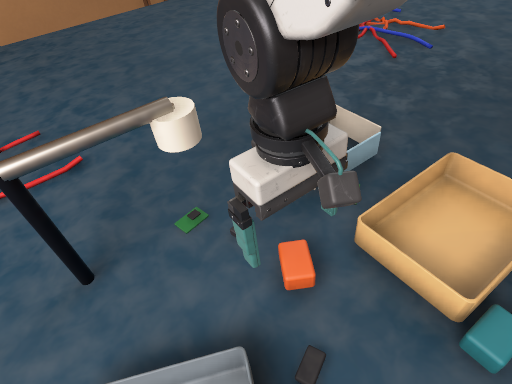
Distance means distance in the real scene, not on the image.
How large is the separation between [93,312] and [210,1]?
1.451m

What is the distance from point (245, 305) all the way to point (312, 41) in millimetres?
323

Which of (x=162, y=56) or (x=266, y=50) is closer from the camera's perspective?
(x=266, y=50)

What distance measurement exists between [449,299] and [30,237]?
61.2 cm

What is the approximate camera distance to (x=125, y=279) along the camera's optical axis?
471mm

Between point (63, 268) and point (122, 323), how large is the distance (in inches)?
5.77

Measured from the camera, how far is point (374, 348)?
37.4 centimetres

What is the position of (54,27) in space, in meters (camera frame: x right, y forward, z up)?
(-0.954, 1.583, 0.778)

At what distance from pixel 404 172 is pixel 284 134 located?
0.391 m

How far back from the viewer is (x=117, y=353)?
39.7cm

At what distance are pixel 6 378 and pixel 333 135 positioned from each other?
459 millimetres

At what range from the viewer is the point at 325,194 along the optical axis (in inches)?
9.73

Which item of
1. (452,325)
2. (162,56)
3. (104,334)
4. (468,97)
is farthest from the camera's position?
(162,56)

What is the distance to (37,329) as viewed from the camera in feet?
1.409

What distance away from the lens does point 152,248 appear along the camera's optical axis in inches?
19.96

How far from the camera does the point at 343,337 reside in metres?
0.385

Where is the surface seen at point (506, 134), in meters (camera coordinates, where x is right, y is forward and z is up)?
(0.465, 0.621, 0.107)

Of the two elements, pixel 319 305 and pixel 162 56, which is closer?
pixel 319 305

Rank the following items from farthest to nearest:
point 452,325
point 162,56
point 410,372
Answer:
point 162,56 > point 452,325 > point 410,372

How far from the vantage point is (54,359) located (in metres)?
0.399

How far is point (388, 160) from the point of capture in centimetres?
60.0

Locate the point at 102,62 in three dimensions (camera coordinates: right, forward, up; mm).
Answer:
(-496, 1080, 418)

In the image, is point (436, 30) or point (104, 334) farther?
point (436, 30)
